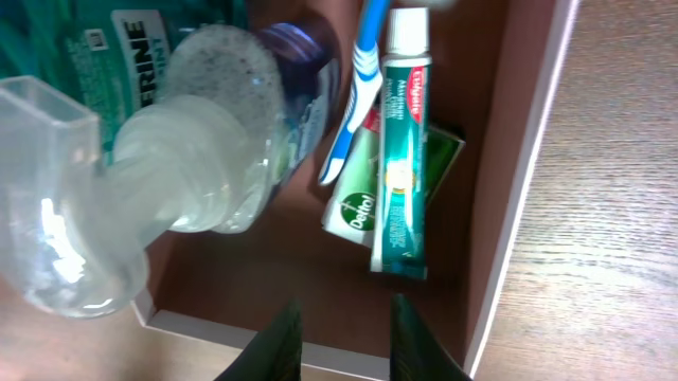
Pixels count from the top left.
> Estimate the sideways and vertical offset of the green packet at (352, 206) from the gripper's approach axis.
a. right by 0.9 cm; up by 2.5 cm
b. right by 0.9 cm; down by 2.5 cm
b
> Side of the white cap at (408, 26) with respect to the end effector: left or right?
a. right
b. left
a
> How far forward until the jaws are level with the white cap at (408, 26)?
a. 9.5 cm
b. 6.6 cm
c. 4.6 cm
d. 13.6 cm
a
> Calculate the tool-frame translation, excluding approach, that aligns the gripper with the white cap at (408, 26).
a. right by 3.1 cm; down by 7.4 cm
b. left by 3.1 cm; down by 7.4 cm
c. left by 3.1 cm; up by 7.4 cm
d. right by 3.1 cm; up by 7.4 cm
d
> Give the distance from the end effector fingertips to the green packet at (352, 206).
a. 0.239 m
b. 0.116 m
b
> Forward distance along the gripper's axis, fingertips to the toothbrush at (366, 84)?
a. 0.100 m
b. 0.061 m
a
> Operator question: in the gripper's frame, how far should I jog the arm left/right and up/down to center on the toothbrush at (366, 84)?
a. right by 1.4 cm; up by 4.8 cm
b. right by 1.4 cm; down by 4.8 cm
a
